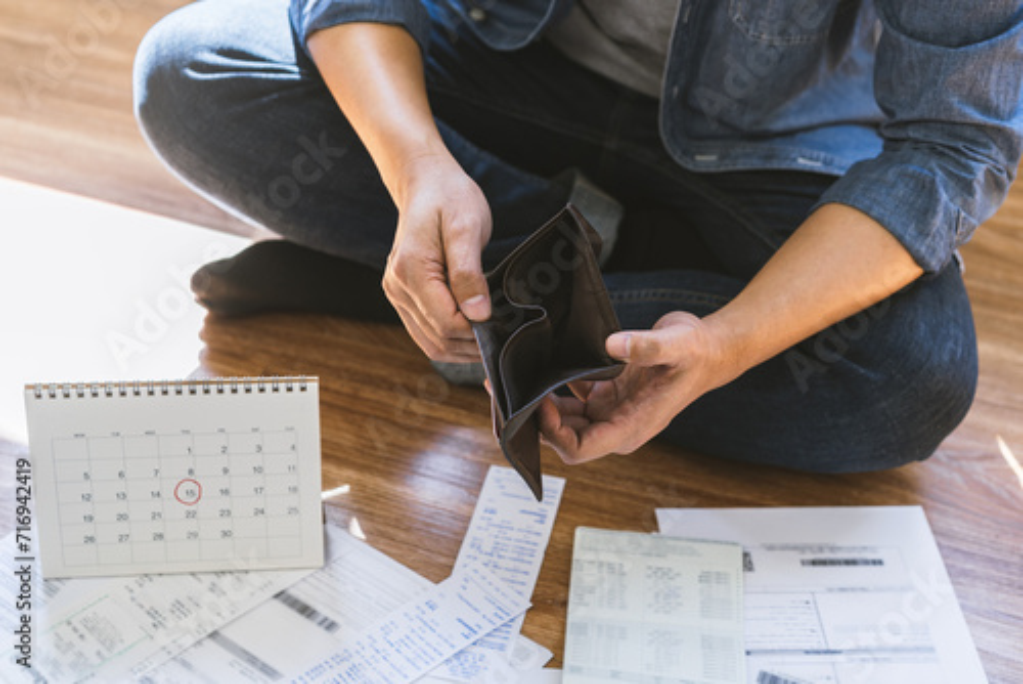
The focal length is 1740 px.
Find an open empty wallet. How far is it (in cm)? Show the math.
Location: (545, 332)
Edges: (514, 467), (571, 205)
Span in pixels = √((571 - 514)² + (467 - 205)²) = 268 px
Actual span ≈ 19.1 cm
Distance = focal length · actual span / span in pixels = 1740 · 19.1 / 268 = 124.0 cm
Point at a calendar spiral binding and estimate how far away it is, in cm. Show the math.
Location: (172, 388)
Edges: (27, 392), (318, 379)
Span in pixels = √((318 - 27)² + (392 - 379)²) = 291 px
Actual span ≈ 20.7 cm
Distance = focal length · actual span / span in pixels = 1740 · 20.7 / 291 = 123.8 cm
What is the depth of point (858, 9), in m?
1.432
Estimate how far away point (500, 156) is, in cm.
154.6
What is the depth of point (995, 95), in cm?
129.8
